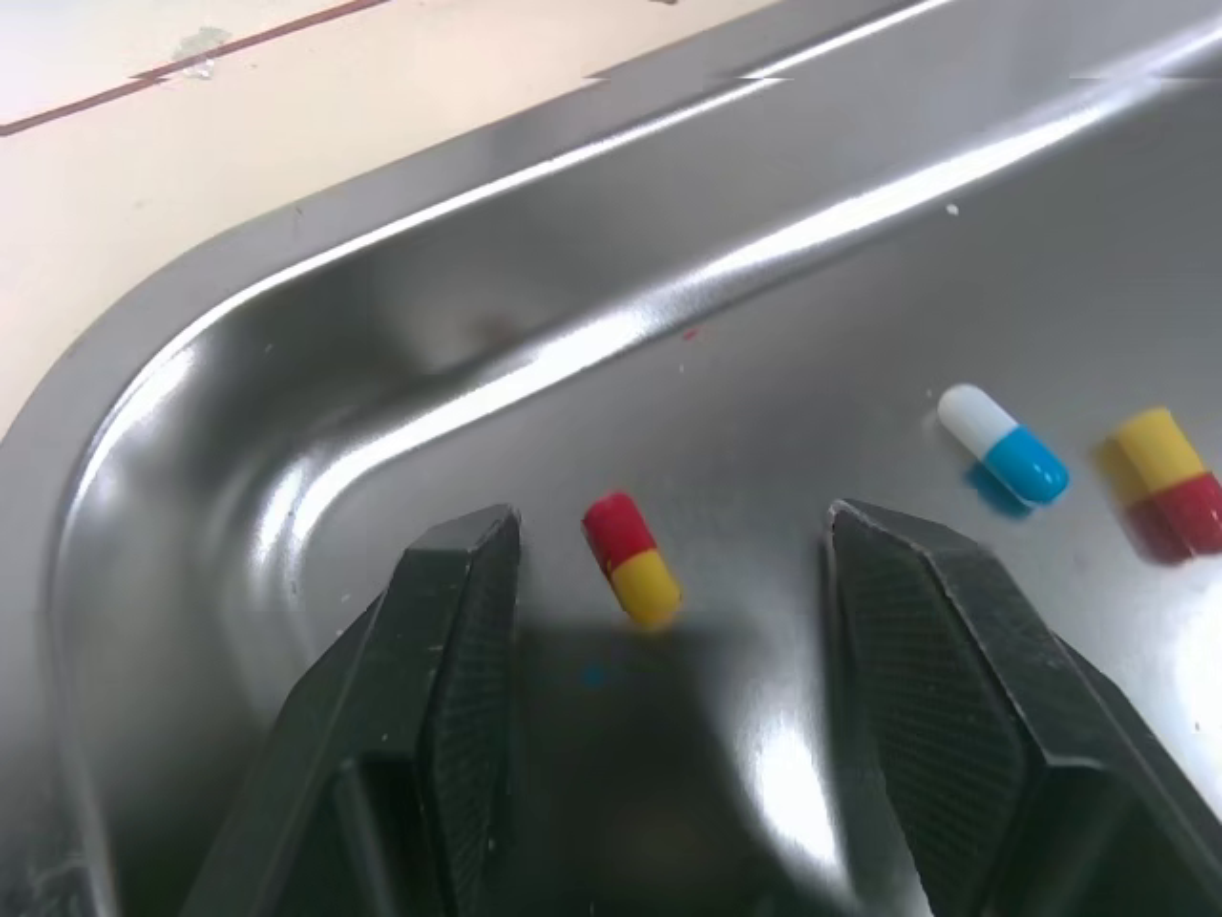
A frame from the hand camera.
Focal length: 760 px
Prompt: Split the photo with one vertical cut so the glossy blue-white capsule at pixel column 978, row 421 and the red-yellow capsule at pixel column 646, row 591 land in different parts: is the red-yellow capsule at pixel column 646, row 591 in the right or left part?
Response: left

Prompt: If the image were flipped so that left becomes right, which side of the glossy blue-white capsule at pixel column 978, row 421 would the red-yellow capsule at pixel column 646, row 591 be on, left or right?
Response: right

